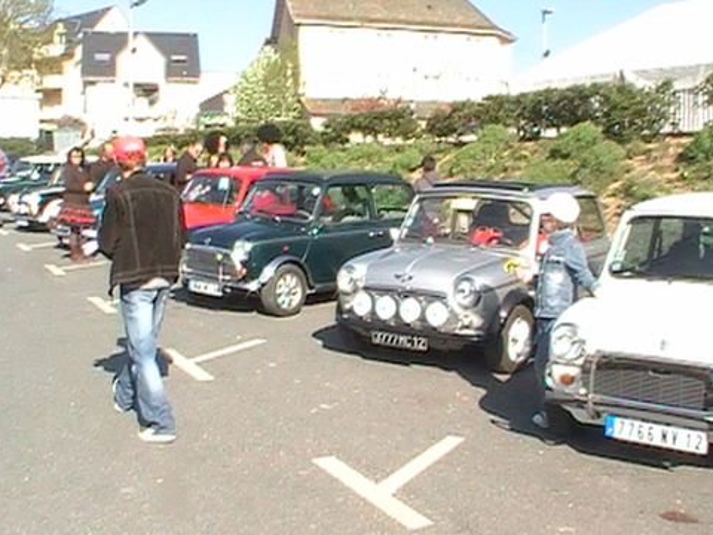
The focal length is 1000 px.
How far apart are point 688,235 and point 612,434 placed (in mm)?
1876

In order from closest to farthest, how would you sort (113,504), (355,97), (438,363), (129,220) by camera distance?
(113,504) → (129,220) → (438,363) → (355,97)

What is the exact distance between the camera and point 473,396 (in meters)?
7.92

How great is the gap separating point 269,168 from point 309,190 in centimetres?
249

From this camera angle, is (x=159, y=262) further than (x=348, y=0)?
No

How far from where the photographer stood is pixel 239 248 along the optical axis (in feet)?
36.3

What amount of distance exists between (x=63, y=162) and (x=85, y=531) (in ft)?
60.8

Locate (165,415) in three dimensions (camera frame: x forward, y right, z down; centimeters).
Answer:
(654, -125, 97)

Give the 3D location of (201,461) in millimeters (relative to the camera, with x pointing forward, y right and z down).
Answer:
(6147, -955, 1192)

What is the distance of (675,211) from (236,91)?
4399cm

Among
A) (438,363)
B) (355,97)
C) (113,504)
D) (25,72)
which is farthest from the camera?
(25,72)

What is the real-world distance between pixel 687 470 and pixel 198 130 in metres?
42.4

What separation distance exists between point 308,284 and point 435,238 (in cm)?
249

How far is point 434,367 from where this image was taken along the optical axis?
8.89 m

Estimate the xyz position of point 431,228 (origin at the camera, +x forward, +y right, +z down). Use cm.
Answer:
(964, 72, -38)

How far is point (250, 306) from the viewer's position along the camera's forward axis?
1202cm

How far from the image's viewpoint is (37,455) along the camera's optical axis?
623 cm

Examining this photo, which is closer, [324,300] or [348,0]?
[324,300]

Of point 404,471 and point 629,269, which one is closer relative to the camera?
point 404,471

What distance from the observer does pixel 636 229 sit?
7297 mm

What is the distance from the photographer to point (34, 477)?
19.0 ft

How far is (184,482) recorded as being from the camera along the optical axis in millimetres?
5755

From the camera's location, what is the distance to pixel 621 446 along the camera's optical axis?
6593mm
